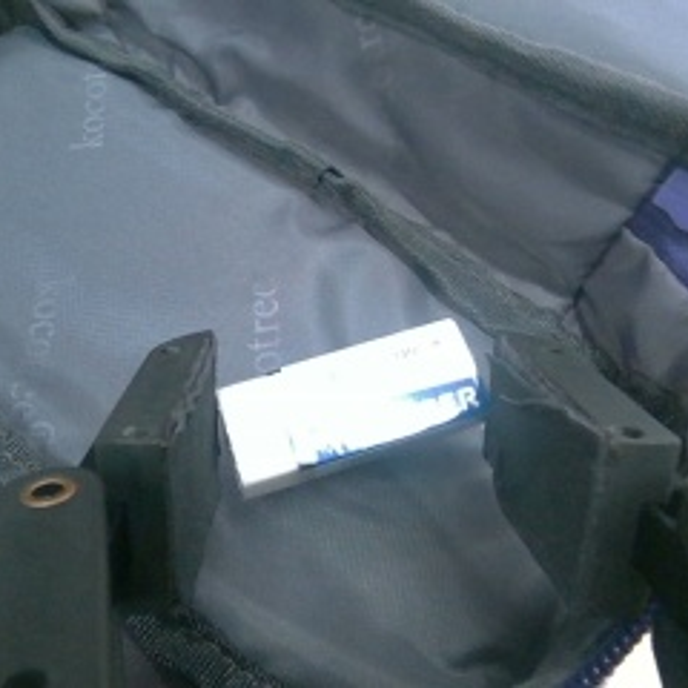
### Check whether the white eraser near (345, 402) measures more than 3 centimeters from side to side.
No

### Give the true size of the white eraser near (345, 402) along its longest axis. Answer in centimeters.
4.1

